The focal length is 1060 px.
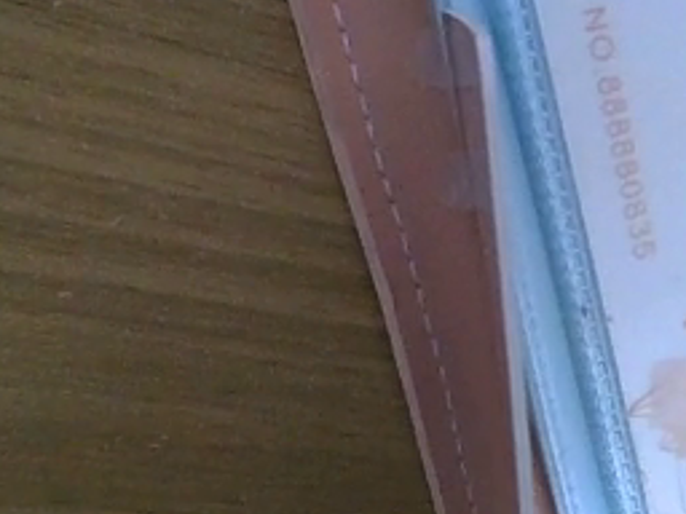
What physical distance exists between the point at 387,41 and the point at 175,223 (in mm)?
28

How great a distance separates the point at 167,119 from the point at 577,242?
1.67 inches

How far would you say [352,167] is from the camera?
0.111 meters

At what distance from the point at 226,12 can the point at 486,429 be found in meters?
0.052

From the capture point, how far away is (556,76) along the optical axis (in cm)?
10.4

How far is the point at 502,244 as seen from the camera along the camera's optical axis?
4.27 inches

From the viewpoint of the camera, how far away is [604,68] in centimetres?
10.5

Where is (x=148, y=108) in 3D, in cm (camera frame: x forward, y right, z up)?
(10.5, -1.8, 1.4)

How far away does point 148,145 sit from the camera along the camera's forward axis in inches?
4.16

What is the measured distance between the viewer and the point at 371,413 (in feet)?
0.381

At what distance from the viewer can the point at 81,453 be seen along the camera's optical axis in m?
0.108

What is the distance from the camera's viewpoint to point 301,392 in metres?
0.113

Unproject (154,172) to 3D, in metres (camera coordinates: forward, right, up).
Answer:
(0.106, -0.018, 0.008)

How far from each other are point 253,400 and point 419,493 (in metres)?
0.022

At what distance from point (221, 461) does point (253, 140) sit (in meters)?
0.033

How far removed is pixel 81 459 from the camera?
10.8cm

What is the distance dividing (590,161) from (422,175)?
0.018 metres

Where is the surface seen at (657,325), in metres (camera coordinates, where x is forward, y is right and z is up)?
(0.111, 0.034, -0.007)
